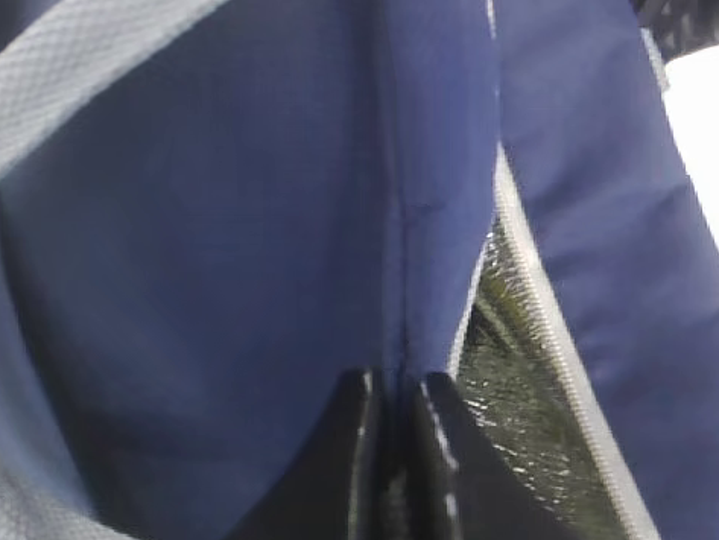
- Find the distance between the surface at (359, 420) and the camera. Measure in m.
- 0.099 metres
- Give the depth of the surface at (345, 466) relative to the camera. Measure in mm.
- 89 millimetres
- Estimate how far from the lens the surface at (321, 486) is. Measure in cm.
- 8.5 centimetres
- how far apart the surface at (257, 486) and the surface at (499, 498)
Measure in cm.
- 6.2 centimetres
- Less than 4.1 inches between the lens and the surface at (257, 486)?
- no
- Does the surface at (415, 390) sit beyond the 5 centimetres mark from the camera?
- yes
